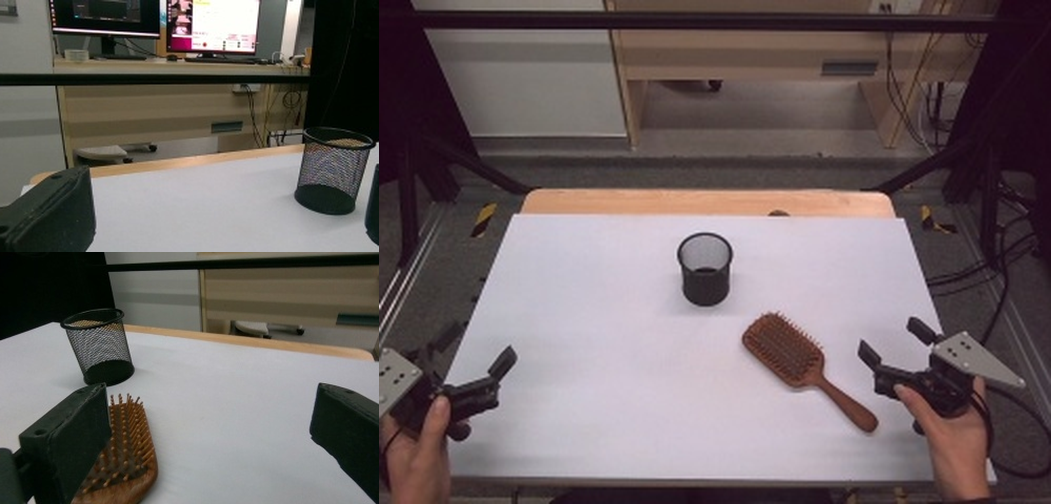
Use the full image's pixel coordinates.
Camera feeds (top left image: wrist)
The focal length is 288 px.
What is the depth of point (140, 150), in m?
2.303
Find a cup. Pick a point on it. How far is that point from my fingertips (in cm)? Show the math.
Where the fingertips would meet: pixel (222, 177), depth ~ 11.4 cm
Cup: pixel (334, 171), depth ~ 36.2 cm
Ahead = object depth - fingertip depth = 36.2 - 11.4 = 24.8 cm
Right of the fingertips ~ 16.3 cm
Down from the fingertips ~ 0.9 cm
Total distance = sqrt(ahead**2 + right**2 + down**2) = sqrt(24.8**2 + 16.3**2 + 0.9**2) = 29.7 cm
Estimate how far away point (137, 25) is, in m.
1.717
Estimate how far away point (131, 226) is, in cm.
34.0
